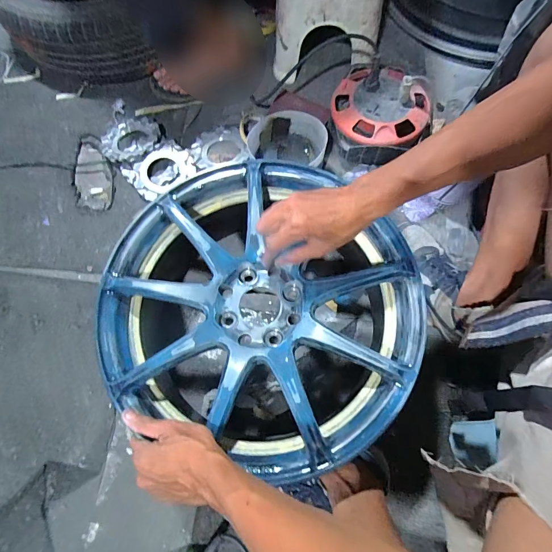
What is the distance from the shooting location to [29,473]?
0.579 meters

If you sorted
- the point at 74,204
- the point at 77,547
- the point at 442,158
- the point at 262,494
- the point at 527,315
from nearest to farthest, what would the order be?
the point at 262,494 < the point at 442,158 < the point at 527,315 < the point at 77,547 < the point at 74,204

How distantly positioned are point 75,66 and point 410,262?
84.7 cm

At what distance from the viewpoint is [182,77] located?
0.826 meters

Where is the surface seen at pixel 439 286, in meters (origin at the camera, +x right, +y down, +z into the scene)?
(0.279, 0.018, 0.582)

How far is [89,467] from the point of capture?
0.583 m

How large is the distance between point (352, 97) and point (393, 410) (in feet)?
2.021

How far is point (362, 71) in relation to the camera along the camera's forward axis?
2.448 ft

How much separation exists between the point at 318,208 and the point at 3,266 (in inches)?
26.78

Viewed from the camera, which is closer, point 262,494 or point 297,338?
point 262,494

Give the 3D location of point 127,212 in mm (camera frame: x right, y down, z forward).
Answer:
(-322, -137, 742)

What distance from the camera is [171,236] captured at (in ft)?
1.781

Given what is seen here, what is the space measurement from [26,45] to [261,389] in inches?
35.23

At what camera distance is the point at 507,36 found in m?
0.743

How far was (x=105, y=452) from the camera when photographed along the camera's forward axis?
592 millimetres

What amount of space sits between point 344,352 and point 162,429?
0.776ft

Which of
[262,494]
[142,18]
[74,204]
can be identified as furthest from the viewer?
[74,204]

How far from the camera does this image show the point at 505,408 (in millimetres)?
383

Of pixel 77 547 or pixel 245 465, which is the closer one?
pixel 245 465

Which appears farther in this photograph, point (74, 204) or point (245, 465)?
point (74, 204)

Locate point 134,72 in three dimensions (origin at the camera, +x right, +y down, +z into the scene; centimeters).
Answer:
(-33.5, -48.0, 80.8)

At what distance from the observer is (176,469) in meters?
0.365

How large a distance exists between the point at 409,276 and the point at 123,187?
62.1 centimetres
